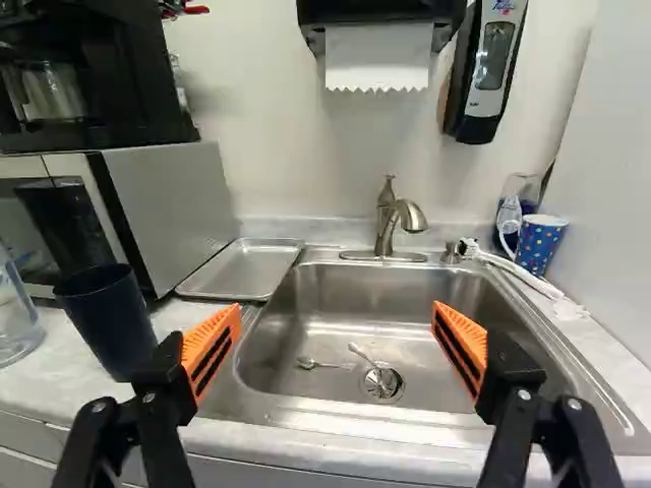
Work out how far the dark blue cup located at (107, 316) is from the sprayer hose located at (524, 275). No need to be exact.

816 mm

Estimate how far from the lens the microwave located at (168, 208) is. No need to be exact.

519 mm

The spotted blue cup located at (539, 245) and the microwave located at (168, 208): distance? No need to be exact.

854 mm

